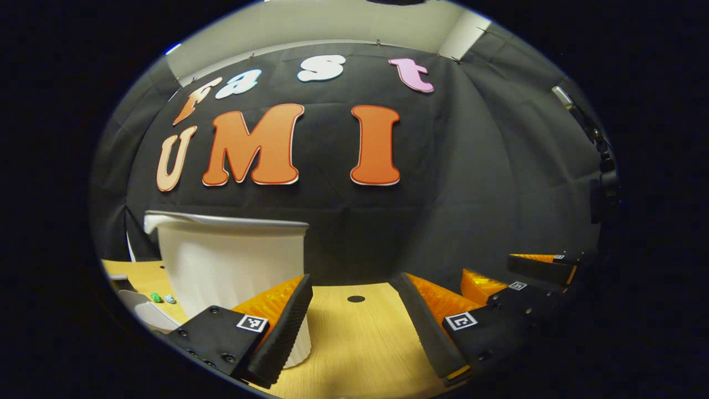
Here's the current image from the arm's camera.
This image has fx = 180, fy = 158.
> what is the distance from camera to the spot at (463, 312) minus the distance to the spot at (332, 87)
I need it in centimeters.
-44.5 cm
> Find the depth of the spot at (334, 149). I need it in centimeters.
49.6 cm
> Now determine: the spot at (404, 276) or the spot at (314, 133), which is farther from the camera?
The spot at (314, 133)
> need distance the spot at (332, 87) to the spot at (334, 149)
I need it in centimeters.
29.9 cm
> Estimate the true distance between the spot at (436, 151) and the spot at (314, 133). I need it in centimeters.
41.7 cm
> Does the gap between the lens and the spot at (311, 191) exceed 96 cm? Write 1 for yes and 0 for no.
0
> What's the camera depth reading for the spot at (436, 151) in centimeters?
55.0 cm
